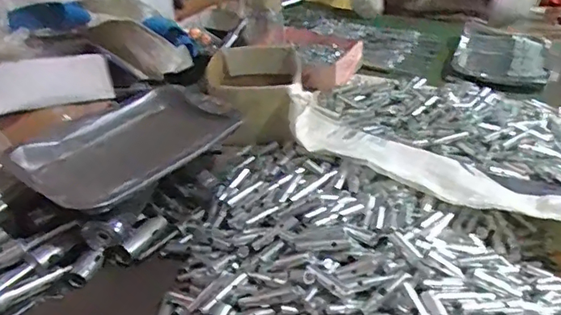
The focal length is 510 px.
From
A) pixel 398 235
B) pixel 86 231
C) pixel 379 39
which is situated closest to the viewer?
pixel 398 235

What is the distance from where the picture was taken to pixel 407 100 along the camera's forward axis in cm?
83.5

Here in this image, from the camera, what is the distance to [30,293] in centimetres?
51.3

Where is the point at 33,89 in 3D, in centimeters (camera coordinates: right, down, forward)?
(-29.9, -8.3, 61.9)

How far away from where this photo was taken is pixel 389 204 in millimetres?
511

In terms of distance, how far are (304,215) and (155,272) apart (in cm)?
17.9

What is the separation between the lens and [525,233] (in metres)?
0.607

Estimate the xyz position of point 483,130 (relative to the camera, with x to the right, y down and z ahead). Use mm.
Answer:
(292, -39, 734)

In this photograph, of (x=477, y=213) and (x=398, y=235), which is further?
(x=477, y=213)

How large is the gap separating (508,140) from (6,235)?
2.161 feet

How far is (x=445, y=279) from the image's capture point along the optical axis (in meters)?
0.438

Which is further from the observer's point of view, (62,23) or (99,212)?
(62,23)

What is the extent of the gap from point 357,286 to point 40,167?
0.389 meters

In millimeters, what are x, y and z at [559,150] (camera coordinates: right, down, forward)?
(408, -10, 745)

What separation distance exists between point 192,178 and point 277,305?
26.4 cm

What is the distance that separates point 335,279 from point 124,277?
23.1 centimetres

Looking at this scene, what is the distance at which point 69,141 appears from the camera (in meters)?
0.617

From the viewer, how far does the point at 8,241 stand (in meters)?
0.561

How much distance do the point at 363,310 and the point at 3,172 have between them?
424 millimetres

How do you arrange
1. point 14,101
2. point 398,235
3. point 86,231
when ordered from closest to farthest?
1. point 398,235
2. point 86,231
3. point 14,101

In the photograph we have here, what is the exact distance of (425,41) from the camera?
43.29 inches

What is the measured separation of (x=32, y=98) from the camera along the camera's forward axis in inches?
24.66

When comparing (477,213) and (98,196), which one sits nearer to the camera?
(98,196)
